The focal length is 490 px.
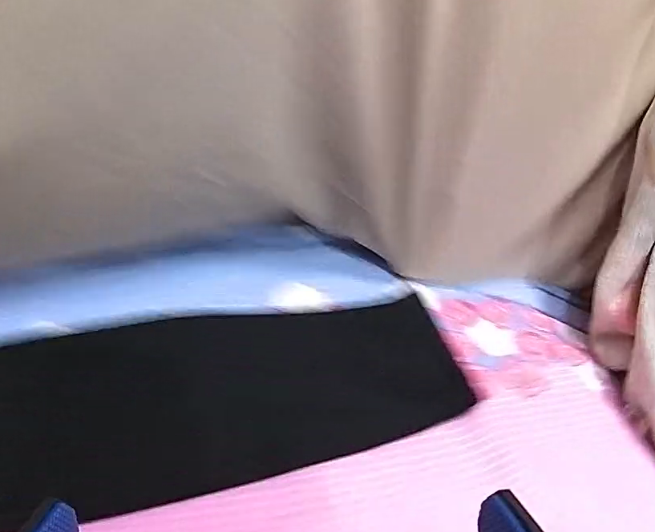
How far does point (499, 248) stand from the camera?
39.0cm

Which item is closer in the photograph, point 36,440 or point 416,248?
point 36,440

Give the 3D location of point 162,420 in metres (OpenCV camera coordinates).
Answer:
(-0.092, 0.085, 0.256)

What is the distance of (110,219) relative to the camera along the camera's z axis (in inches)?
12.70

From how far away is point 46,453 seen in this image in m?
0.221

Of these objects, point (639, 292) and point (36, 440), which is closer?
point (36, 440)

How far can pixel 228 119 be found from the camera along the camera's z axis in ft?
1.011

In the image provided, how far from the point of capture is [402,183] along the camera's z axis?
35.8 cm

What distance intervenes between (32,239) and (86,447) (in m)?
0.167

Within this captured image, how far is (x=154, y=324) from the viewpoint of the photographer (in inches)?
12.41

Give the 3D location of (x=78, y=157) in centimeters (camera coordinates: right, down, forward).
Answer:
(-15.3, -7.5, 28.0)

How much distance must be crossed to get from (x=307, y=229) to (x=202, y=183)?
105mm

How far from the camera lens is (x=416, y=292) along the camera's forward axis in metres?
0.391

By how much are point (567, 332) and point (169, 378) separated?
1.053ft

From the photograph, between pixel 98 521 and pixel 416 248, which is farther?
pixel 416 248

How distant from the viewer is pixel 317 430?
0.270 m

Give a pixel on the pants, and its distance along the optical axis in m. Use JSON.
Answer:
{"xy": [36, 417], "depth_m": 0.237}

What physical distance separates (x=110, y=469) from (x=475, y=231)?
12.15 inches
